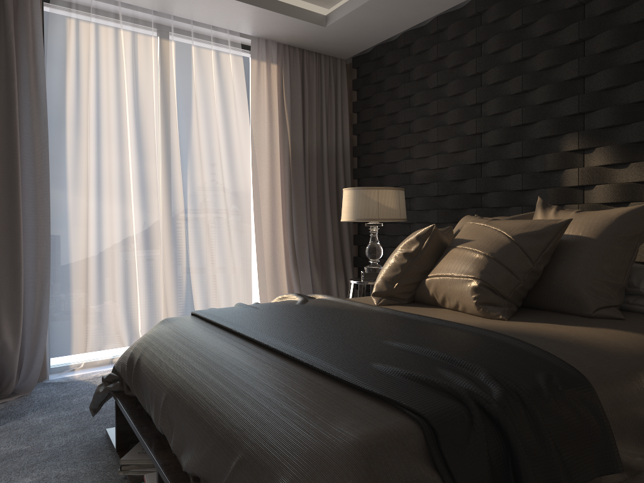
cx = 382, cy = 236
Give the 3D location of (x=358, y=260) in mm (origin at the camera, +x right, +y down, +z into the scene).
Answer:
(-216, 222, 4970)

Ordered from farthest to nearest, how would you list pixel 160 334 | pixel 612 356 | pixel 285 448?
1. pixel 160 334
2. pixel 612 356
3. pixel 285 448

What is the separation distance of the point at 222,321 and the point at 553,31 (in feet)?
7.95

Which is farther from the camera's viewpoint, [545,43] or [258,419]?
[545,43]

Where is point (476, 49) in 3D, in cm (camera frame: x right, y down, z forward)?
(63, -126, 372)

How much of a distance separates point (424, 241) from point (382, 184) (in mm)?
2224

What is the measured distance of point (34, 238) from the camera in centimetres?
335

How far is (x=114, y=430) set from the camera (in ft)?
8.56

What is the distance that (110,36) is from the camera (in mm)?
3735

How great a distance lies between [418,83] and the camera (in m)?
4.24

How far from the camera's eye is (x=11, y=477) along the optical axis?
2.18m

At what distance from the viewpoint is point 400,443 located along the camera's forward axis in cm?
114

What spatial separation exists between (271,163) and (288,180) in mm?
195

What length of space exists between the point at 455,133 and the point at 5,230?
2880 mm

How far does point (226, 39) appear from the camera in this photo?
4.29 meters

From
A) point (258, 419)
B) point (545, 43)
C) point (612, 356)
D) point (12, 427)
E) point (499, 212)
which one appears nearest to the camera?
point (258, 419)

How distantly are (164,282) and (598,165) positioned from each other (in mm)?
2988

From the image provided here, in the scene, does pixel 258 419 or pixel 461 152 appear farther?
pixel 461 152

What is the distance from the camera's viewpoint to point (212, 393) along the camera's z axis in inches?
61.6

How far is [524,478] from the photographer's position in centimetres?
121

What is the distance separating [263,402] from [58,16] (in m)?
3.29

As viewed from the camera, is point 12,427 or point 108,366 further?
point 108,366

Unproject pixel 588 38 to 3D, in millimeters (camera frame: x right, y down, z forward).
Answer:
(1121, -1072, 3005)
